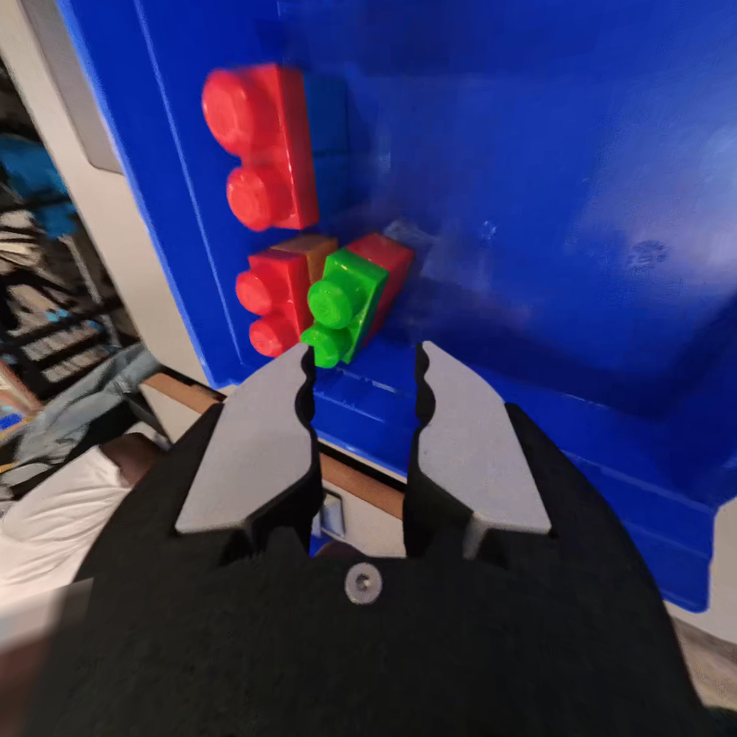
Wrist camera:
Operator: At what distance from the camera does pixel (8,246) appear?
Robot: ~1307 mm
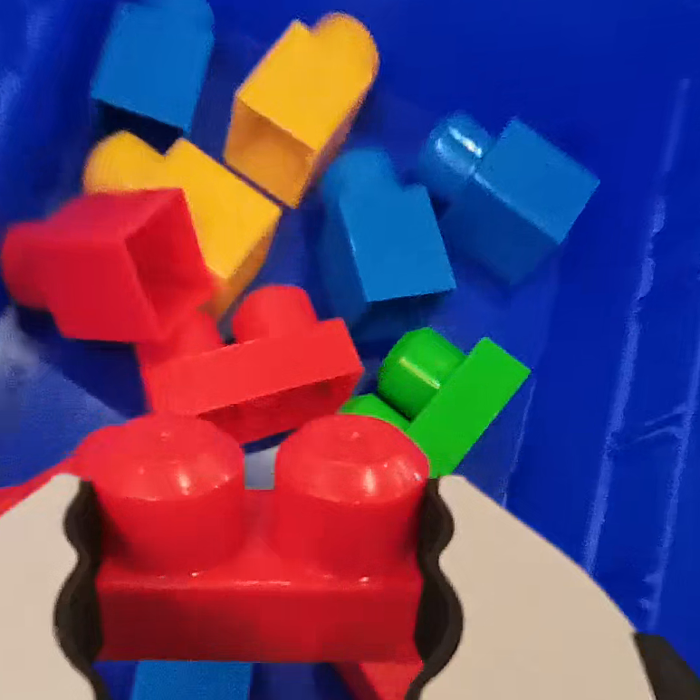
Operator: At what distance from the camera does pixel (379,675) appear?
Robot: ~192 mm
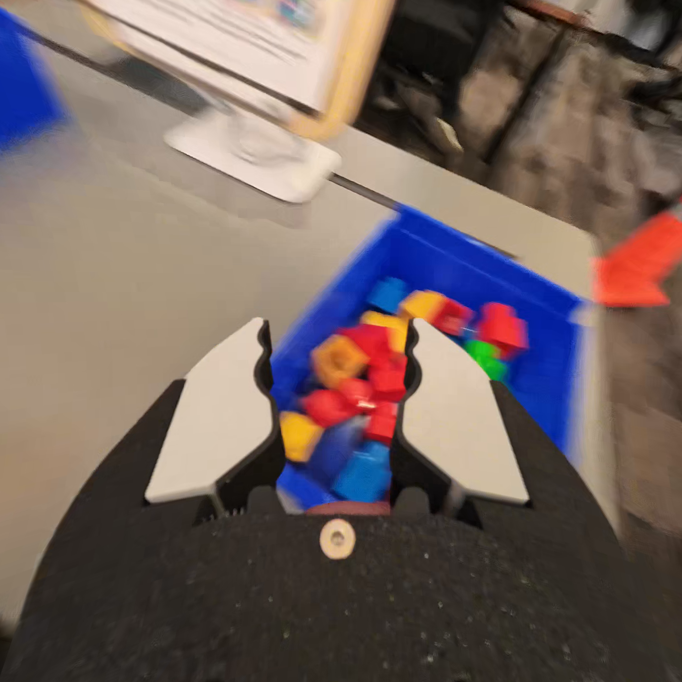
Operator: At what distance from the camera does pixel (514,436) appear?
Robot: ~72 mm
